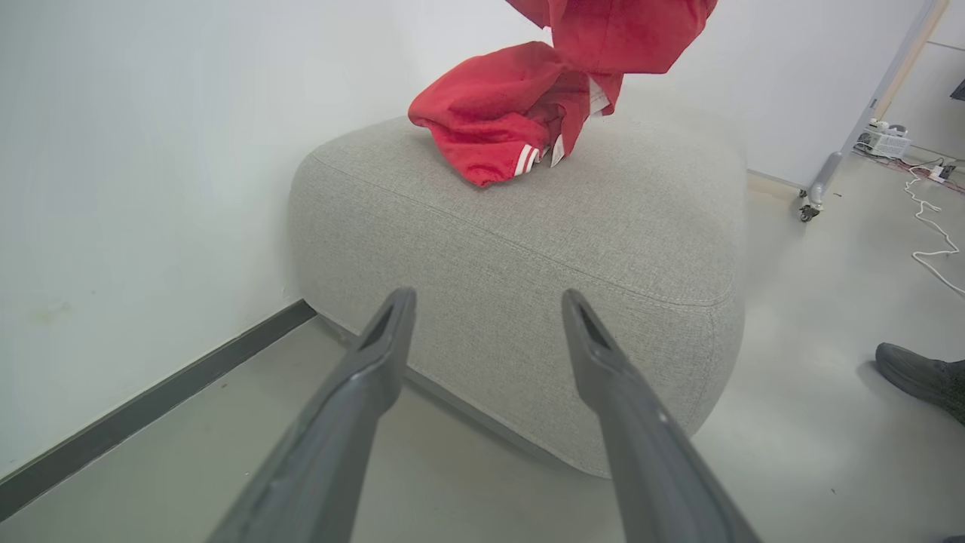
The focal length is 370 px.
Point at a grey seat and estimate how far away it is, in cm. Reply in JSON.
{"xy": [528, 249], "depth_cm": 34.9}
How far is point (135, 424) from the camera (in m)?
0.474
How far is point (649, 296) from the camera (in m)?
0.321
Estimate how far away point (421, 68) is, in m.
0.646
